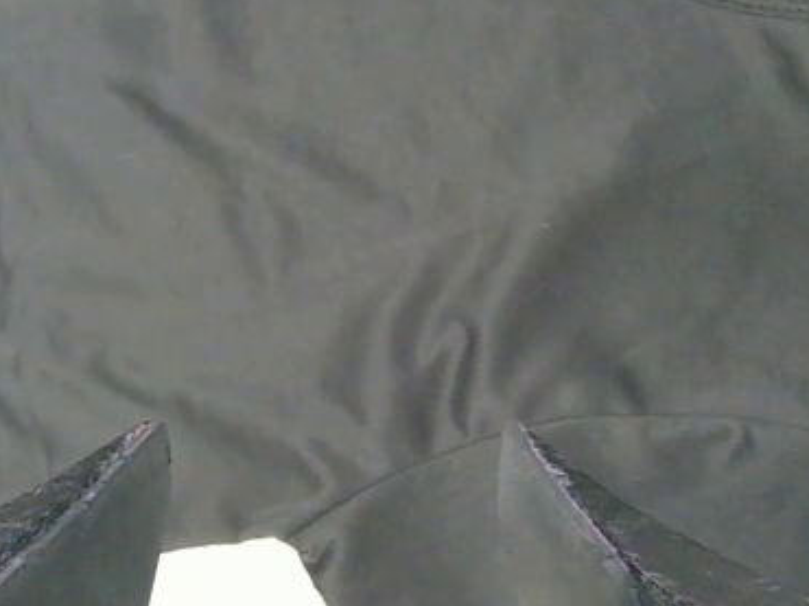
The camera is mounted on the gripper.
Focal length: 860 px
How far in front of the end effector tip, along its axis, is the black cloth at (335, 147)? 16.6 centimeters
